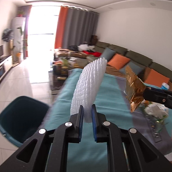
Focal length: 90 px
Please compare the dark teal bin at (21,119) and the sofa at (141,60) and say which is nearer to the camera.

Should be the dark teal bin.

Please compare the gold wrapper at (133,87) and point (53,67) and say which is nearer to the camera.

Should be the gold wrapper at (133,87).

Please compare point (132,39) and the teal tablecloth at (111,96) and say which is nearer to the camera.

Should be the teal tablecloth at (111,96).

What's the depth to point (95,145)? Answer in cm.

About 15.0 cm from the camera.

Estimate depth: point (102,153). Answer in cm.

About 13.7 cm from the camera.

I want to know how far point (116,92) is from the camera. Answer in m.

The depth is 0.347 m.

